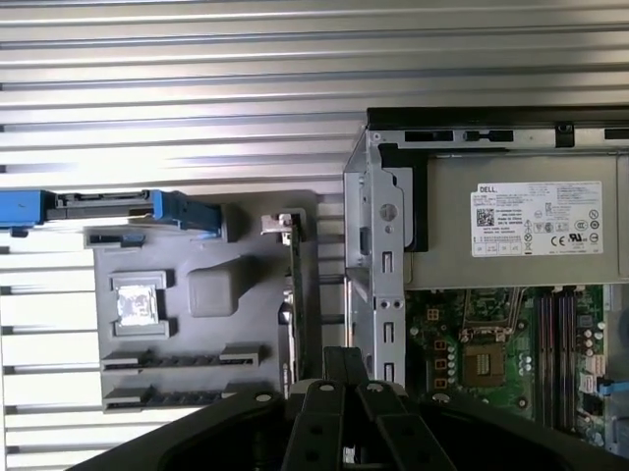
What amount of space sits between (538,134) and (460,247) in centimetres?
7.5

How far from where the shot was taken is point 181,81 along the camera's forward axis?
1.231 feet

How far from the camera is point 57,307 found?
378 millimetres

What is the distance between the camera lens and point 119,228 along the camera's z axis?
266 mm

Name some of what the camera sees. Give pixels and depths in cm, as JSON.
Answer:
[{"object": "ram", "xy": [545, 358], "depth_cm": 36.4}]

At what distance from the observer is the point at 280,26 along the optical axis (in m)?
0.37

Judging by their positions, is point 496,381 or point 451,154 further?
point 496,381

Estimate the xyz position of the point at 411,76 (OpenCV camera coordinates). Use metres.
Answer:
(0.093, -0.158, 0.374)

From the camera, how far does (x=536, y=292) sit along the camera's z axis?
366mm

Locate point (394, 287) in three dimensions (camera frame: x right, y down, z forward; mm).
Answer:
(43, 25, 208)

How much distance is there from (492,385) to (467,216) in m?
0.22

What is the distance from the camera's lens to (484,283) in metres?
0.22

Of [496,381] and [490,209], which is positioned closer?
[490,209]

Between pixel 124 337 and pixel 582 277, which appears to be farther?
pixel 124 337

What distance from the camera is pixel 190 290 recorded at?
23.7 centimetres

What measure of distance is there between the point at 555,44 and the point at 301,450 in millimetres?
442

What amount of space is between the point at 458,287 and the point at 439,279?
1.2 centimetres

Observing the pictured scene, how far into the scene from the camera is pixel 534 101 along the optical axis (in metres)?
0.37
